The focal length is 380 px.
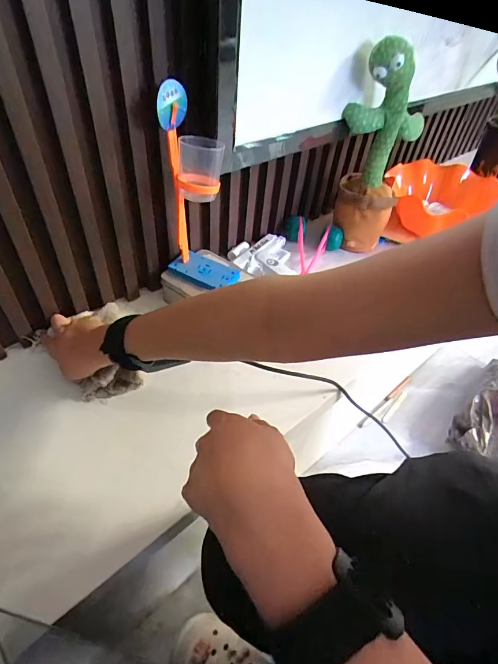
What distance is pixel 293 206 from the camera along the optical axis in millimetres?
701

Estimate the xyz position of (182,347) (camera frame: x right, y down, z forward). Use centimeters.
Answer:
(-6.4, 1.5, 36.2)

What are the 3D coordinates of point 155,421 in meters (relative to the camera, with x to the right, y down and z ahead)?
(-0.114, 0.109, 0.457)

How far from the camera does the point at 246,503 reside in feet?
0.61

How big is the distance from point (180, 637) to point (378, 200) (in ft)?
2.46

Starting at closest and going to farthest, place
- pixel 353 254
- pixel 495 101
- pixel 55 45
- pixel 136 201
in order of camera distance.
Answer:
pixel 55 45 → pixel 136 201 → pixel 353 254 → pixel 495 101

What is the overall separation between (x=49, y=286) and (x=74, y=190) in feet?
0.42

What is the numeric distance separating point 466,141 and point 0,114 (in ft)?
3.73

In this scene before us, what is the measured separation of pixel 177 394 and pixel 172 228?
0.26 m

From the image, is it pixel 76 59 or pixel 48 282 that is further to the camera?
pixel 48 282

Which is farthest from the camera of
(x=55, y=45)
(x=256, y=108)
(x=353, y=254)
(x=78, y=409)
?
(x=256, y=108)

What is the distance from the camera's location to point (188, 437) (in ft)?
1.46

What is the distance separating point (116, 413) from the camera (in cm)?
45.5

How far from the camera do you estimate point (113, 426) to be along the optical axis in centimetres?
44.3

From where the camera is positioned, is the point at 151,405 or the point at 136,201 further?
the point at 136,201

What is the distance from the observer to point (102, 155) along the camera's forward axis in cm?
44.9

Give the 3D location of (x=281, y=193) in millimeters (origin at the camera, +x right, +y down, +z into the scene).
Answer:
(57, -242, 658)

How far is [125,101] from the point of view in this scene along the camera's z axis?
421 mm

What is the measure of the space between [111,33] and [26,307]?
12.79 inches

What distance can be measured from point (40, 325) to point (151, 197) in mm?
234

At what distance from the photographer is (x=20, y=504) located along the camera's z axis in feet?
1.23

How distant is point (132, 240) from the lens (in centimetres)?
55.7

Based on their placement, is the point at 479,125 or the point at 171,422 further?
the point at 479,125
